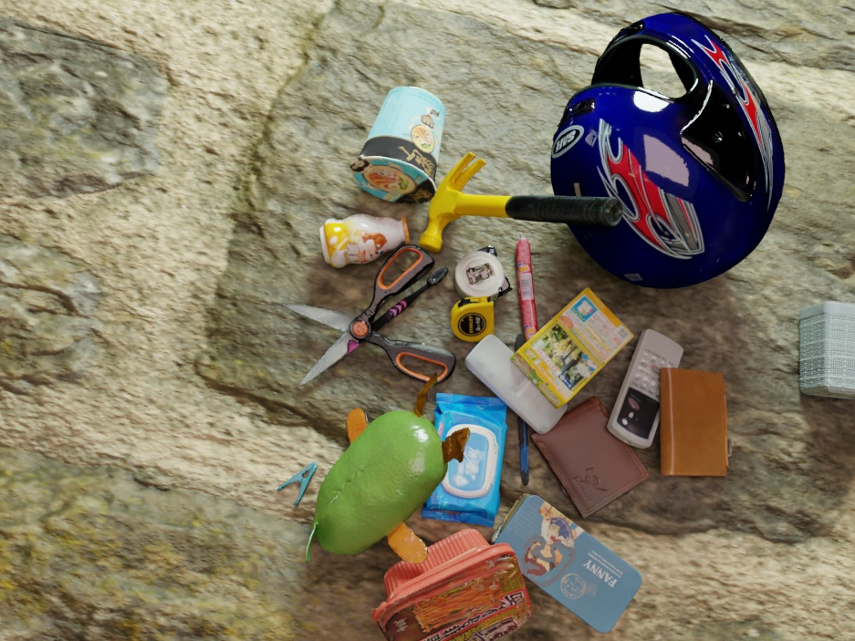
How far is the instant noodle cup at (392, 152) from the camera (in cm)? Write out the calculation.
Opposite edges: (398, 87), (398, 203)
Actual size across the line of sight ≈ 14.6 cm
Size in pixels = 203 − 87 = 116 px
Focal length ≈ 840 px
Depth = focal length × actual size ÷ size in pixels = 840 × 14.6 ÷ 116 = 105.7 cm
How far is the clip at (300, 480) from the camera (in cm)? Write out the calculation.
Opposite edges: (315, 462), (296, 506)
Actual size across the line of sight ≈ 5.8 cm
Size in pixels = √((315 − 296)² + (506 − 462)²) = 48 px
Depth = focal length × actual size ÷ size in pixels = 840 × 5.8 ÷ 48 = 101.5 cm
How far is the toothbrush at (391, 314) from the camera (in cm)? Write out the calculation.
Opposite edges: (347, 350), (447, 268)
Actual size across the line of sight ≈ 16.3 cm
Size in pixels = √((447 − 347)² + (350 − 268)²) = 129 px
Depth = focal length × actual size ÷ size in pixels = 840 × 16.3 ÷ 129 = 106.1 cm
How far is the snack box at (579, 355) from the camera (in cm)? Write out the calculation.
Opposite edges: (533, 384), (611, 311)
Actual size across the line of sight ≈ 13.2 cm
Size in pixels = √((611 − 533)² + (384 − 311)²) = 107 px
Depth = focal length × actual size ÷ size in pixels = 840 × 13.2 ÷ 107 = 103.6 cm
